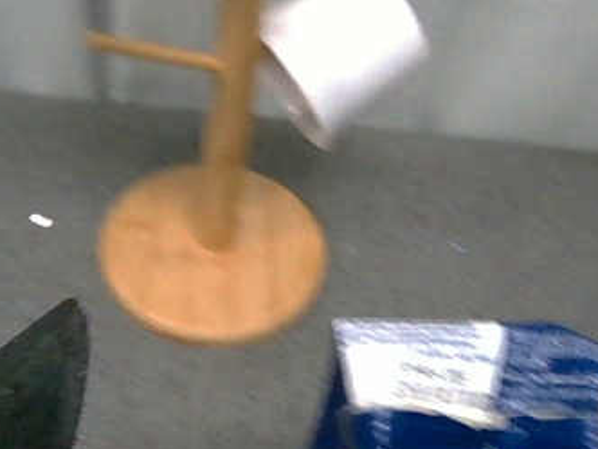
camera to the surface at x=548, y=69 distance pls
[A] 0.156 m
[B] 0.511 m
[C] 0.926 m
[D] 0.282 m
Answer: [B] 0.511 m
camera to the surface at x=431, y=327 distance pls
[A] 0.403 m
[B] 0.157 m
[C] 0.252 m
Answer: [B] 0.157 m
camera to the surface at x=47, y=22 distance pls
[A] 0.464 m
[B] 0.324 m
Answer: [A] 0.464 m
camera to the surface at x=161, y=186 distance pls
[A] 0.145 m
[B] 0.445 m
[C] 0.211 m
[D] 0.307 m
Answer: [B] 0.445 m
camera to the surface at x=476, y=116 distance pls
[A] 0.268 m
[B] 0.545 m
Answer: [B] 0.545 m
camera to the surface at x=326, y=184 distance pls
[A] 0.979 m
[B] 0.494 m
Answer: [B] 0.494 m
